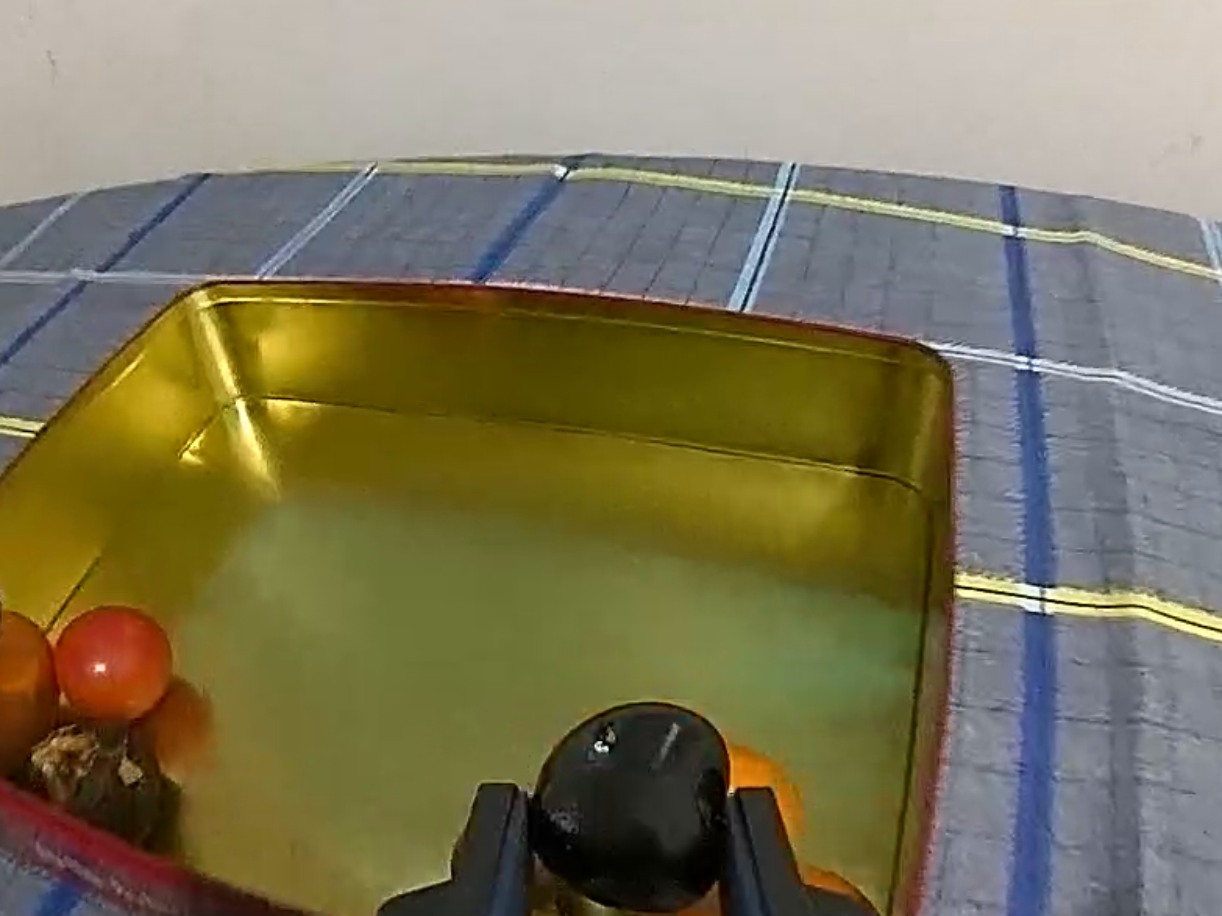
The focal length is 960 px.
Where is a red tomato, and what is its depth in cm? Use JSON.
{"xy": [111, 663], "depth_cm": 20.7}
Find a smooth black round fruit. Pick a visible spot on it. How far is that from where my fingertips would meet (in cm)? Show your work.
Where the fingertips would meet: at (630, 835), depth ≈ 12.9 cm
Smooth black round fruit: at (628, 807), depth ≈ 11.1 cm
Ahead = object depth - fingertip depth = 11.1 - 12.9 = -1.8 cm
Right of the fingertips ≈ 0.0 cm
Down from the fingertips ≈ -0.9 cm
Total distance = sqrt(ahead^2 + right^2 + down^2) = sqrt((-1.8)^2 + 0.0^2 + (-0.9)^2) = 2.0 cm
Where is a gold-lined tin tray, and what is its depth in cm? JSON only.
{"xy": [564, 372], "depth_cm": 27.1}
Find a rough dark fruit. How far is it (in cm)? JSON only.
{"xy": [99, 768], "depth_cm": 18.9}
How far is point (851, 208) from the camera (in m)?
0.392
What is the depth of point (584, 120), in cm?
54.3
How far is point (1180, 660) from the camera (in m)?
0.218
